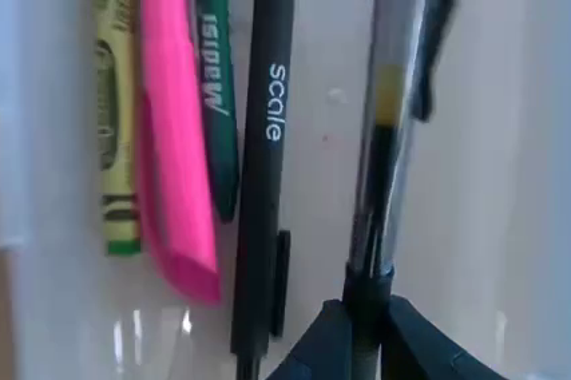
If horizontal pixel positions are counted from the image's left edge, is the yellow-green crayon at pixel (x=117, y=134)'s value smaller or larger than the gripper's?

Smaller.

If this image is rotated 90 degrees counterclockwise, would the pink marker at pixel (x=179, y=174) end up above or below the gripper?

Below.

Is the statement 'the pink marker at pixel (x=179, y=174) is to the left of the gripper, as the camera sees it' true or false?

True.

